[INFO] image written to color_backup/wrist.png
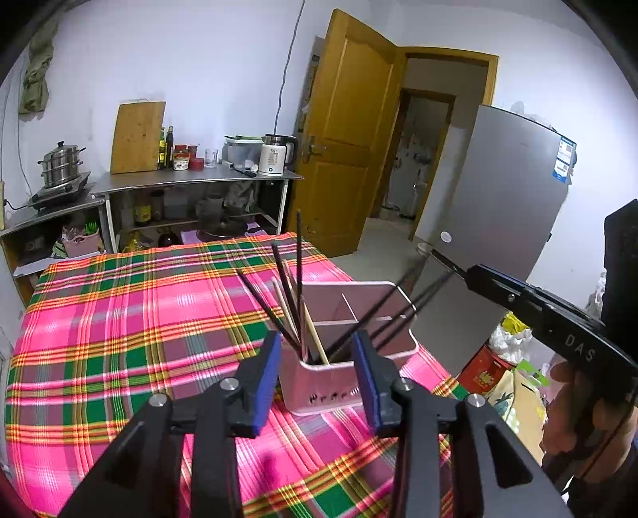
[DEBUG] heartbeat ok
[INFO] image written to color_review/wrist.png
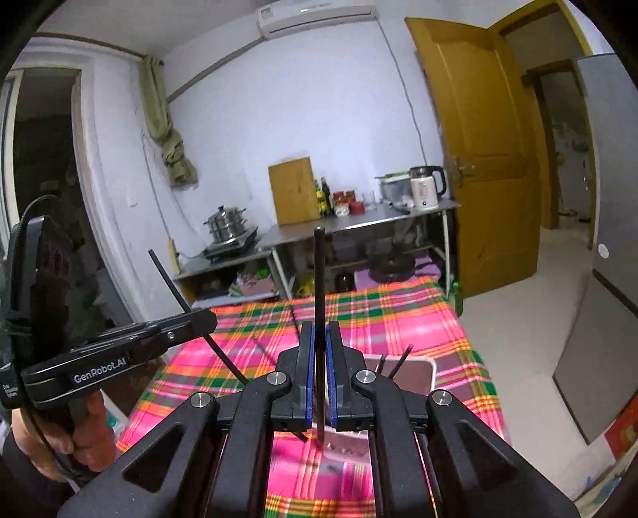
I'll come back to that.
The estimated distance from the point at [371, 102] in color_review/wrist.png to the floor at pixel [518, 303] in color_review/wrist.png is 1.728 m.
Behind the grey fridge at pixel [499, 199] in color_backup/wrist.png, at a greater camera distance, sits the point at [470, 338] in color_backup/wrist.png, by 0.208 m.
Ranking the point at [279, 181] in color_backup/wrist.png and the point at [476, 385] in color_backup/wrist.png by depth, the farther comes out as the point at [279, 181] in color_backup/wrist.png.
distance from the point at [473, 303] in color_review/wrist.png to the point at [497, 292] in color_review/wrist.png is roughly 0.266 m
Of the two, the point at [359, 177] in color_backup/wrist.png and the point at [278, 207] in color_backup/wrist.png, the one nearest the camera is the point at [278, 207] in color_backup/wrist.png.
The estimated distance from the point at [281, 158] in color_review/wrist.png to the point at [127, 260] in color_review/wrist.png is 1.209 m.
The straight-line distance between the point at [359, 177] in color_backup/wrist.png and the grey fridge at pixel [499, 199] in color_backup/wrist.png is 1.214 m.
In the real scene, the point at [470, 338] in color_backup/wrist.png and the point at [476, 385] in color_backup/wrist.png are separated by 0.373 m, point to point.
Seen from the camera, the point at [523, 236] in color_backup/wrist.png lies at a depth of 0.716 m.
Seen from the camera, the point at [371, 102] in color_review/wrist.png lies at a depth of 1.378 m.
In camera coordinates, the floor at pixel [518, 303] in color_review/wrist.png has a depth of 1.272 m.
